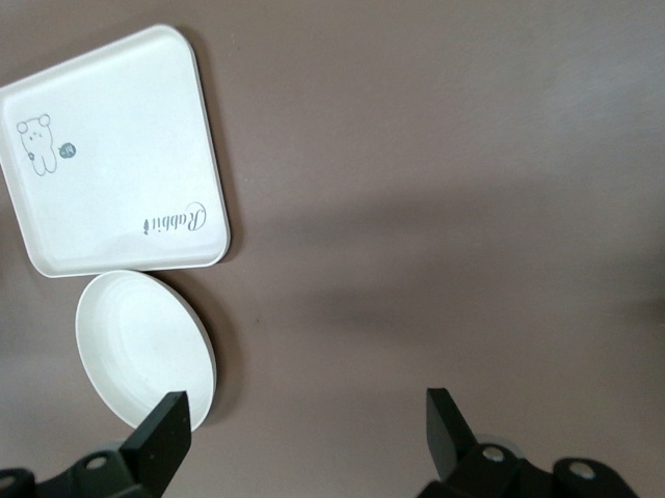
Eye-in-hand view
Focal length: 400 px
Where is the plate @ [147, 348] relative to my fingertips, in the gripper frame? left 20.7 centimeters, then down 9.0 centimeters, then forward 29.9 centimeters
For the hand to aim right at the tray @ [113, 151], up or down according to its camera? up
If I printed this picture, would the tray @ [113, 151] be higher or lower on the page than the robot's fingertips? higher
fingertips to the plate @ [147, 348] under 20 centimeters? no
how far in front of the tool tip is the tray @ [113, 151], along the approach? 26.3 centimeters
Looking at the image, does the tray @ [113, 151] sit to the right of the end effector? no
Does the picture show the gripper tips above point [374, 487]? yes
